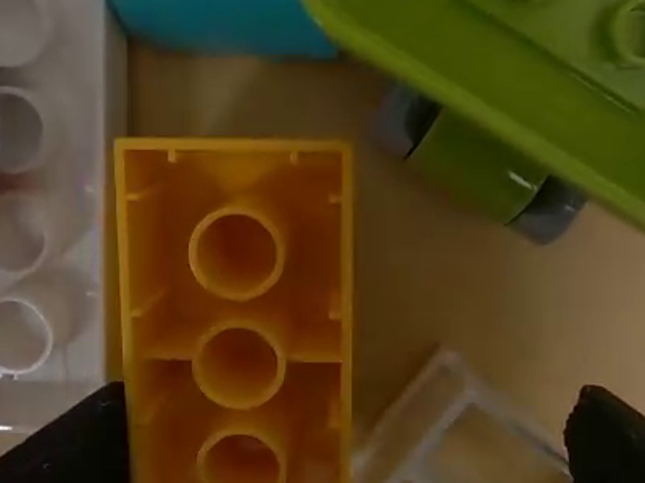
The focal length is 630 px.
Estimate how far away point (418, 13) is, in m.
0.08
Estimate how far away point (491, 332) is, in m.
0.11
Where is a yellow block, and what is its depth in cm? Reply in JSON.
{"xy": [233, 227], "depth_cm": 8.3}
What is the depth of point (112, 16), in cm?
9.9
